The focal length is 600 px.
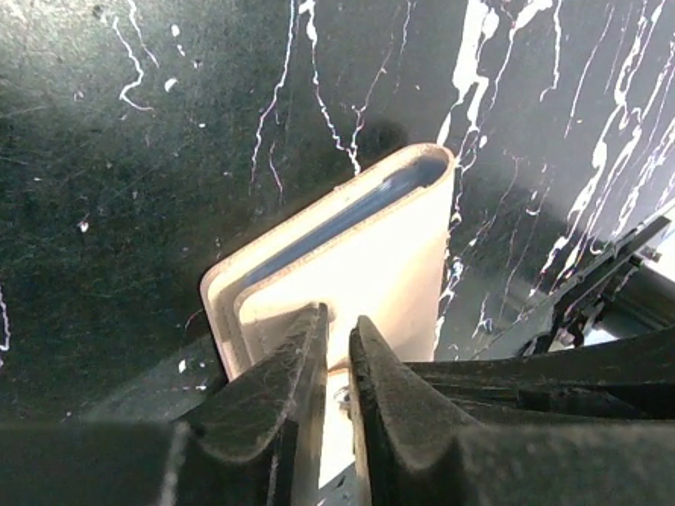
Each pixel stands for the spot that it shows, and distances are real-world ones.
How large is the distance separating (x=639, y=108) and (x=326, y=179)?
0.229 m

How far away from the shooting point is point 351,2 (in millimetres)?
123

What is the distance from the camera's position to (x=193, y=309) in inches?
5.44

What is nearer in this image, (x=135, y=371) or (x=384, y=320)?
(x=135, y=371)

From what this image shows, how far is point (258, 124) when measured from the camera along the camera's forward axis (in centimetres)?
12.3

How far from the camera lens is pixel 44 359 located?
11.5 centimetres

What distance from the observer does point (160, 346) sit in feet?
0.449

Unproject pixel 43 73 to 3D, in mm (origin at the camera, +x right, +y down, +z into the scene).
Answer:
(-43, -26, 87)

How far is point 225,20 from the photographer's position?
0.104 m

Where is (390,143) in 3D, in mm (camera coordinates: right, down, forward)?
(14, -30, 160)

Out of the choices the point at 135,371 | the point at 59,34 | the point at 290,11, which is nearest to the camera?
the point at 59,34

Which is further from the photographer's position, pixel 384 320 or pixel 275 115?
pixel 384 320

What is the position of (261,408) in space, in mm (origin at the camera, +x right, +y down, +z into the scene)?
(-11, 23, 87)

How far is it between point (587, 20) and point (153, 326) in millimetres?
179

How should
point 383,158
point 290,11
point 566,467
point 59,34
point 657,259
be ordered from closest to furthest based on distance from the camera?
1. point 566,467
2. point 59,34
3. point 290,11
4. point 383,158
5. point 657,259

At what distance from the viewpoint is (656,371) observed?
145mm

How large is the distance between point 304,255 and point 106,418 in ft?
0.194

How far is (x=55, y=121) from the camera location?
0.302 ft

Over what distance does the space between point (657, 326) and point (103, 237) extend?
440 mm

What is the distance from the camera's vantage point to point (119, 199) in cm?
10.8

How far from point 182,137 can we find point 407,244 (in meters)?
0.073

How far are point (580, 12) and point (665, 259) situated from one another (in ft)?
1.834
